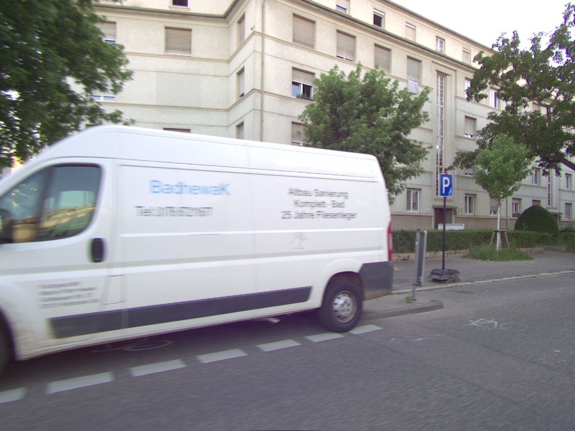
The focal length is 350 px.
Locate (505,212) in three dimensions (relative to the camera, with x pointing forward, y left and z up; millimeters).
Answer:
(31622, -19429, 238)

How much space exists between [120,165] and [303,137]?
8.47 m

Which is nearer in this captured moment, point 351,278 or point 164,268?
point 164,268

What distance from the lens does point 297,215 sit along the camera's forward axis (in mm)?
4483

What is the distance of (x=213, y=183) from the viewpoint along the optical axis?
4.00 m

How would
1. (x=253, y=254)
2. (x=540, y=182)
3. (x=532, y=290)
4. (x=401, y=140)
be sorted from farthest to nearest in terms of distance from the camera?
(x=540, y=182) > (x=401, y=140) > (x=532, y=290) > (x=253, y=254)

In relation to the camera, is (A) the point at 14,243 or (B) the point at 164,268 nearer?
(A) the point at 14,243

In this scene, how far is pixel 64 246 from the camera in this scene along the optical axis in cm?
317

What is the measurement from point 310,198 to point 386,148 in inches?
318

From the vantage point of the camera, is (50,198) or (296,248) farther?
(296,248)

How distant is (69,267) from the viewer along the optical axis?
10.5ft

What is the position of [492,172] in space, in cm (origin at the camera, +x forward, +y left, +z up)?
(1619, -937, 187)

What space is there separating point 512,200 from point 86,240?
37734mm

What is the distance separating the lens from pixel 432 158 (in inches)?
1053

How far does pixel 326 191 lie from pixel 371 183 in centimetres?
88

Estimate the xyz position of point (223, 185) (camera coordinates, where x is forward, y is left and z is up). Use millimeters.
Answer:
(4066, 733, 330)

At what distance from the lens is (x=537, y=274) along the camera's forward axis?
1094 centimetres

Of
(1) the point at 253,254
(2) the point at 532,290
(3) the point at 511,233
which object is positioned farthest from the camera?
(3) the point at 511,233

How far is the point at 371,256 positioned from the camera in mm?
5117

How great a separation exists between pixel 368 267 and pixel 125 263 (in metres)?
3.21

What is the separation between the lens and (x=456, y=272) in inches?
436

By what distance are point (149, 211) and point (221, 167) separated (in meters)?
0.94

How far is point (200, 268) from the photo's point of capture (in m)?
3.81
